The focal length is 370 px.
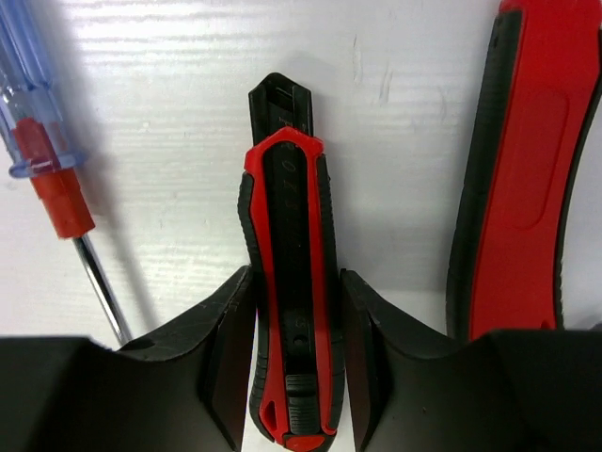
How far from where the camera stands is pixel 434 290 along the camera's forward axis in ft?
0.493

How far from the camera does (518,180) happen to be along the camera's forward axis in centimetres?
11.6

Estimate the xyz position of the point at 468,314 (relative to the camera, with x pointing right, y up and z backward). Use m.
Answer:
(0.061, -0.032, -0.132)

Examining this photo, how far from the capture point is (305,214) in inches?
5.13

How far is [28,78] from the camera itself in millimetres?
120

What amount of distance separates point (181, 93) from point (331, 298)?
0.091 m

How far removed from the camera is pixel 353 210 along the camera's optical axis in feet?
0.463

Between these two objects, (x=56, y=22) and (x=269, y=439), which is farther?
(x=269, y=439)

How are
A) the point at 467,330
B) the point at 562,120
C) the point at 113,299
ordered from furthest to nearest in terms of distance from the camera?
the point at 113,299
the point at 467,330
the point at 562,120

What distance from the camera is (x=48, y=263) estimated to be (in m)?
0.157

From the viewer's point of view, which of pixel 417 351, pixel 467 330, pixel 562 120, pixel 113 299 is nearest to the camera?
pixel 417 351

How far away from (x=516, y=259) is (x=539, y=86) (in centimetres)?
5.5

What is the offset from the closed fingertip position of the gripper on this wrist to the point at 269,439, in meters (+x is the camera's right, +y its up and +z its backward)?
(-0.012, -0.067, -0.002)

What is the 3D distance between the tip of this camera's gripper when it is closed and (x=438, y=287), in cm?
5.7

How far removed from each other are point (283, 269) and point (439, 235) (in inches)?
2.42

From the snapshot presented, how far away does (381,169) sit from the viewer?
13.5 cm

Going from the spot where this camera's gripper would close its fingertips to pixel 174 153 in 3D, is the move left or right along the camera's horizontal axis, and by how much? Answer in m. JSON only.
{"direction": "left", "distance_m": 0.046}

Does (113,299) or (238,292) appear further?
(113,299)

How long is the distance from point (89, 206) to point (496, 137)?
0.150 meters

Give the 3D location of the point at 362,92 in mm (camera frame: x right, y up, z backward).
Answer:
(22, 45, -127)

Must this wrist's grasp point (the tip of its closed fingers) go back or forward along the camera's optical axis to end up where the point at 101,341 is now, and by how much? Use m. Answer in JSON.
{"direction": "forward", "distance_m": 0.021}

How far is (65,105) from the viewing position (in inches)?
5.27

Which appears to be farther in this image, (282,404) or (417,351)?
(282,404)

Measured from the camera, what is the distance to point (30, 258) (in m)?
0.157

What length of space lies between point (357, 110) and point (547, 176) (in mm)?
64

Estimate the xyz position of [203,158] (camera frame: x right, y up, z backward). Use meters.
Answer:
(-0.035, 0.024, -0.138)

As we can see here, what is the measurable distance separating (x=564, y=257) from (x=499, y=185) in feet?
0.174
